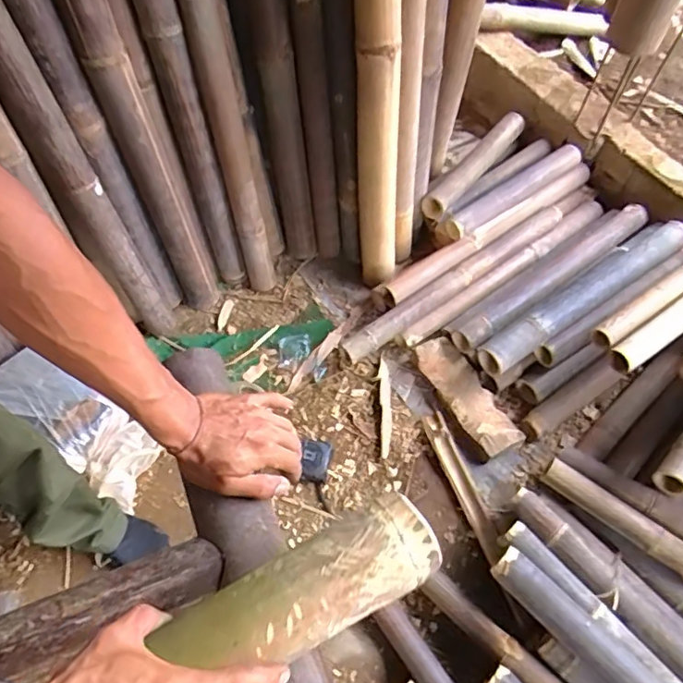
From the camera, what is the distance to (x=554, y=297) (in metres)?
1.228

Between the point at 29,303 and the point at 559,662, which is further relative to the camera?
the point at 559,662

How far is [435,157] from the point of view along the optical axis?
1330 mm

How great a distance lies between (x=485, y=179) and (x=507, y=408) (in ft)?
1.993

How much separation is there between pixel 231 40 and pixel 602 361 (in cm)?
98.6

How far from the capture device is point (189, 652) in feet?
1.216

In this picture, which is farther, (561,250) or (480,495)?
(561,250)

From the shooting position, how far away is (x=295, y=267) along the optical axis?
144.3cm

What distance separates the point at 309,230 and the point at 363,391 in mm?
424

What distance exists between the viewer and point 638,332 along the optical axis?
41.15 inches

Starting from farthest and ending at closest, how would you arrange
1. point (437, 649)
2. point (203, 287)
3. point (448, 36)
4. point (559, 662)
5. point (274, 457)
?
point (203, 287), point (448, 36), point (437, 649), point (559, 662), point (274, 457)

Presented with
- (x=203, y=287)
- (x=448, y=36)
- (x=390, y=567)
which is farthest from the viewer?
(x=203, y=287)

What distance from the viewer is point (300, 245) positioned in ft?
4.609

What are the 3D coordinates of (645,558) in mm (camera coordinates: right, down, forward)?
(557, 399, 1006)

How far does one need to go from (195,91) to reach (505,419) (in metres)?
0.891

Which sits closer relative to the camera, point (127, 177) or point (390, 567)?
point (390, 567)

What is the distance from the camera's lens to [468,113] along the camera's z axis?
5.501ft

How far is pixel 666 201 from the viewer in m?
1.345

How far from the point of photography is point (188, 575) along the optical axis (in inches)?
18.52

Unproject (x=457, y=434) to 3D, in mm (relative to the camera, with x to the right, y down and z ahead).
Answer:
(251, 202, 1192)

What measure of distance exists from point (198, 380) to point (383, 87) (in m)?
0.719

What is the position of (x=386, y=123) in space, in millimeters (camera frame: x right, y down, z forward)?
(87, -415, 1076)

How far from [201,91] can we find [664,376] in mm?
1102
